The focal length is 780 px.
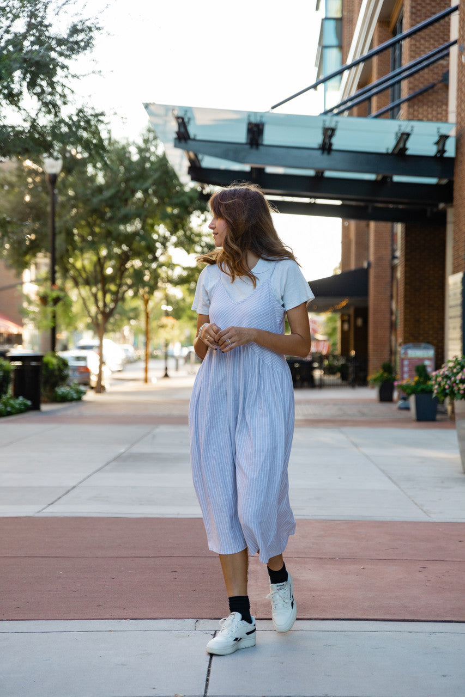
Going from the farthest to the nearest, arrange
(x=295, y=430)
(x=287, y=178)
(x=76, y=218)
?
(x=76, y=218) > (x=287, y=178) > (x=295, y=430)

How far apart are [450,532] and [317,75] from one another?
94.8 ft

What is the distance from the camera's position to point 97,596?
12.6 feet

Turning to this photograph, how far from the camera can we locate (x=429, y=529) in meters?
5.38

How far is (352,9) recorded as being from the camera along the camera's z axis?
26797 mm

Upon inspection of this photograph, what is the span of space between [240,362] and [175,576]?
61.3 inches

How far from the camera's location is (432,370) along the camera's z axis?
1590cm

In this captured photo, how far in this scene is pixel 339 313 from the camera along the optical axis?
31.6m

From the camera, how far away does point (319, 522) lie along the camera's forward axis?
5.65m

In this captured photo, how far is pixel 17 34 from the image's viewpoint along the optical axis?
31.2 feet

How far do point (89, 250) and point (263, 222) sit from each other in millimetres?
19823

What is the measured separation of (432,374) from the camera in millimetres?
9086

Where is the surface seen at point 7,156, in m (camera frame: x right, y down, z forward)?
(-3.04, -2.59, 10.50)

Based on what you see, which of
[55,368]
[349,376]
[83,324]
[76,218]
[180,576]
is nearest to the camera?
[180,576]

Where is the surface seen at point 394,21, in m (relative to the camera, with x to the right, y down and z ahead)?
(4.06, -8.22, 19.53)

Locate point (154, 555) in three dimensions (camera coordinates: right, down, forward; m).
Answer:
(-0.47, 1.24, 4.66)

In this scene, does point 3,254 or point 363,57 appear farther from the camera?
point 3,254

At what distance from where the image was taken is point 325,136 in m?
13.3

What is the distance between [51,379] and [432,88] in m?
10.7

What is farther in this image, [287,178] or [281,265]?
[287,178]

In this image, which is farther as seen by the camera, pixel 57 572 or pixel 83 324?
pixel 83 324

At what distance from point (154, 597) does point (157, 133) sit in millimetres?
11413

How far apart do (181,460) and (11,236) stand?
1261cm
